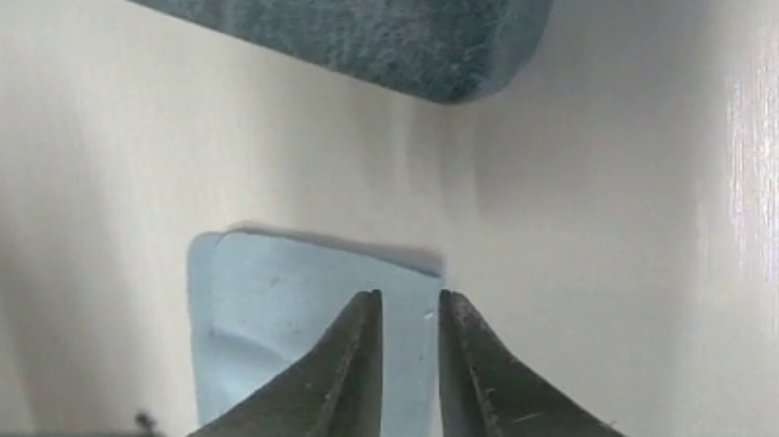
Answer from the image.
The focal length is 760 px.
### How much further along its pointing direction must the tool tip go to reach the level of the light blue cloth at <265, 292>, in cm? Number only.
2.5

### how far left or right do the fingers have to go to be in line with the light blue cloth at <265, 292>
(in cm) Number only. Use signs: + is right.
-3.6

